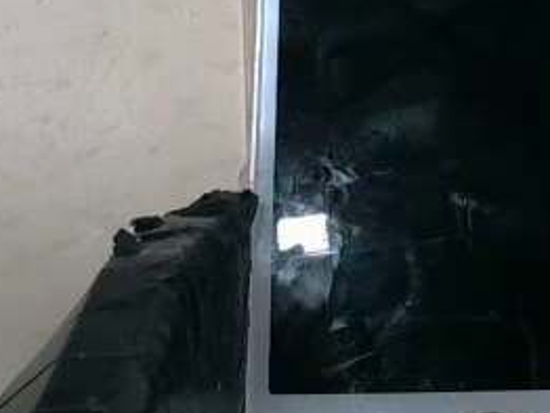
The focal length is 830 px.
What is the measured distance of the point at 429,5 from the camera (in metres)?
0.106

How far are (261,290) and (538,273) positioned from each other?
3.3 centimetres

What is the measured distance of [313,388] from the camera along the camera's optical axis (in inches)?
3.79

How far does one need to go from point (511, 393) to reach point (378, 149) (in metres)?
0.033

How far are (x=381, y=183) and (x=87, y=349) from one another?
45mm

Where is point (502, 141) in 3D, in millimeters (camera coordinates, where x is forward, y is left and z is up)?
(100, -28, 8)

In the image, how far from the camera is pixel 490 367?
9.3 cm

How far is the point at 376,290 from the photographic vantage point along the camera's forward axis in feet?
0.321

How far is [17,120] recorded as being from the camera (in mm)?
121

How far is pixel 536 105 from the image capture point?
0.100 metres

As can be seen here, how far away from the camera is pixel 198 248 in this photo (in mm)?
86

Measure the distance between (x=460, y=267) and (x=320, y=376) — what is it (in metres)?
0.021

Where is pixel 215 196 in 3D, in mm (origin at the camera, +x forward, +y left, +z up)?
(106, 7, 1)

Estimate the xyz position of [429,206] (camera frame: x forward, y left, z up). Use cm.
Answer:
(9.9, -1.9, 0.0)

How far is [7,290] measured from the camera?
117 millimetres

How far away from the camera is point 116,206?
0.118m
